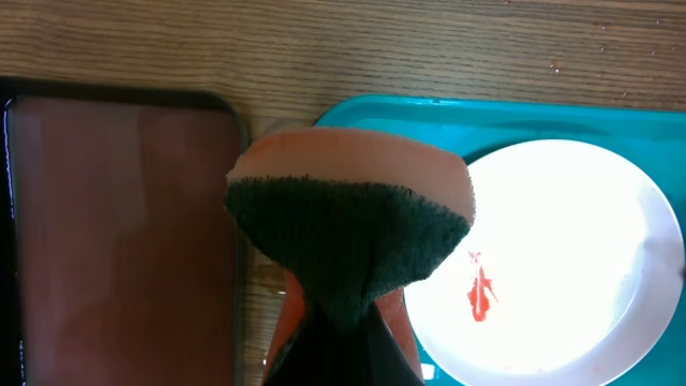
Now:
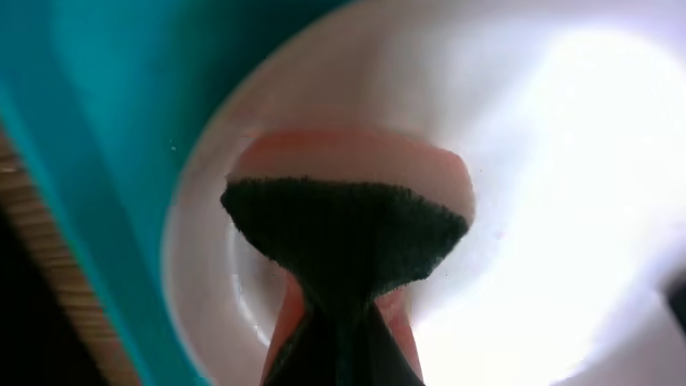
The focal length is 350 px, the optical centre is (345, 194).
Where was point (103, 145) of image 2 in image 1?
hidden
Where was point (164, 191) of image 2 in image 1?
hidden
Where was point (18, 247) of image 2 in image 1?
[244, 249]
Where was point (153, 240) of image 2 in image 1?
hidden
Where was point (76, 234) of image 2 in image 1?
hidden
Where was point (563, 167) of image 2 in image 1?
[532, 238]
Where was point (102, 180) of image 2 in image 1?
hidden
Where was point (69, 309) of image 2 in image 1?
[248, 295]
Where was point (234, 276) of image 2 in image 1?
hidden
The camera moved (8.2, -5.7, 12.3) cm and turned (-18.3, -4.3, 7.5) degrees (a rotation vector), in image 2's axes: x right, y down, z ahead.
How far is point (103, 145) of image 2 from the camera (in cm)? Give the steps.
Match in image 1: hidden, so can't triangulate
Depth by eye ≈ 12.1 cm
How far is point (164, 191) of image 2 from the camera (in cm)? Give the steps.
Match in image 1: hidden, so can't triangulate
Depth by eye ≈ 12.8 cm
